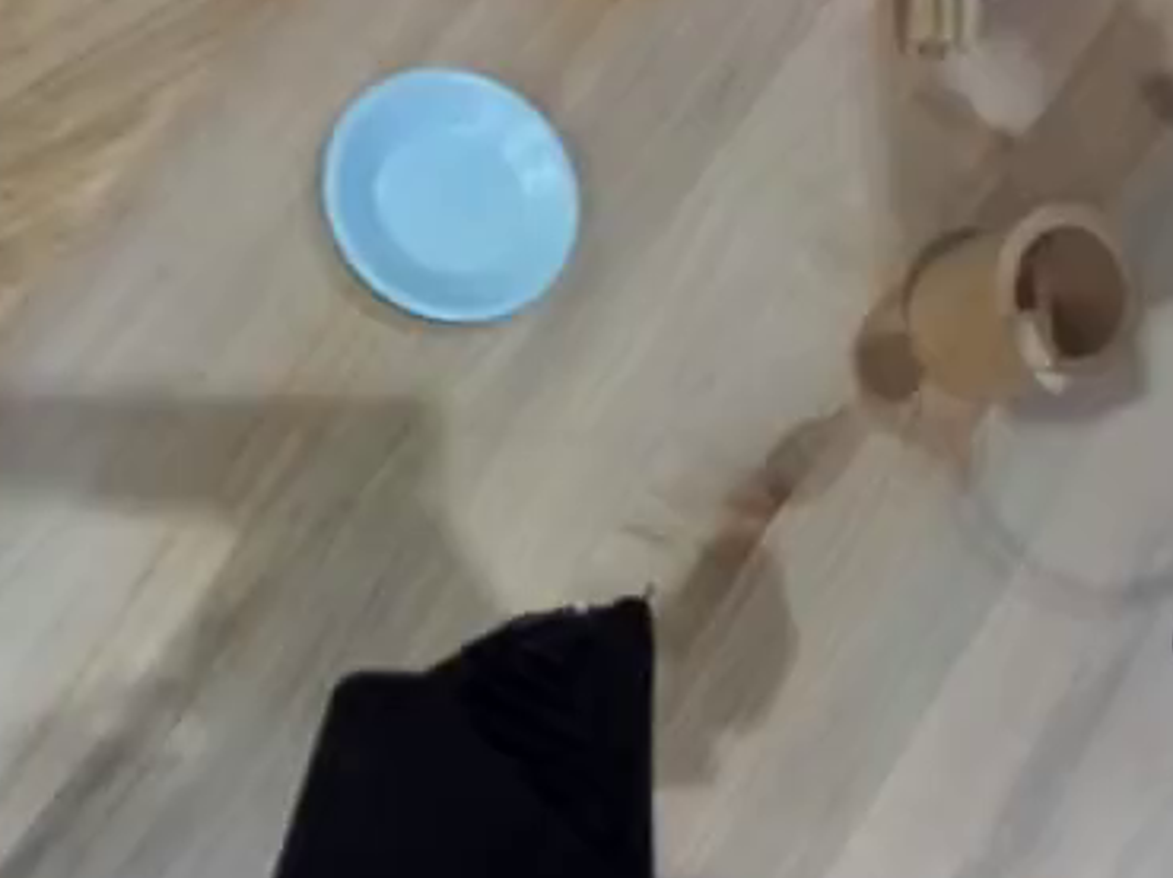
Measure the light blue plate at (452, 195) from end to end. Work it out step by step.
Actual span ≈ 8.1 cm
Endpoints: (322, 195), (580, 195)
Apparent span = 580 - 322 = 258 px
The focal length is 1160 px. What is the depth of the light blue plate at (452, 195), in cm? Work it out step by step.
Depth = focal length * actual span / apparent span = 1160 * 8.1 / 258 = 36.4 cm
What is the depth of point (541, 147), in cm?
37.3
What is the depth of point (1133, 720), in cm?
45.8
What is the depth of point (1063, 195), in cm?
44.8
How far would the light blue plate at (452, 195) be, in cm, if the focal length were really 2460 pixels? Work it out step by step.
Depth = focal length * actual span / apparent span = 2460 * 8.1 / 258 = 77.2 cm
